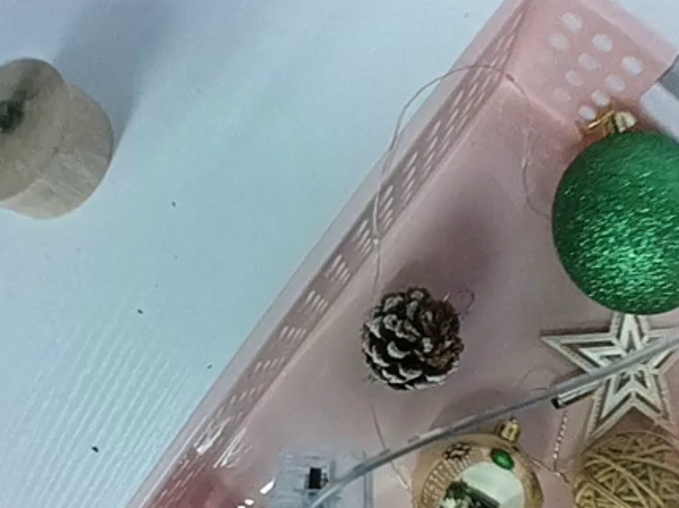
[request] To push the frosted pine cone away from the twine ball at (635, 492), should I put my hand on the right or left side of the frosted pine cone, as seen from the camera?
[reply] right
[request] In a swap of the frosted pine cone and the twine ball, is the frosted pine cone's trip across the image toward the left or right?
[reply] right
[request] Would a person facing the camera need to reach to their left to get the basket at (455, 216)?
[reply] yes
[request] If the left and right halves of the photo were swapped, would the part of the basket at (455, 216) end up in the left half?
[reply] yes
